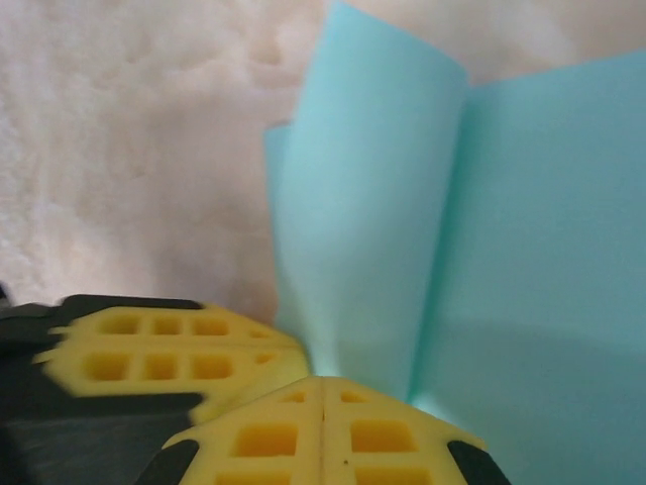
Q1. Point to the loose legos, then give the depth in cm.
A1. I can't find the loose legos in this picture.

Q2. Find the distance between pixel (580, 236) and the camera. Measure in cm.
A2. 7.0 centimetres

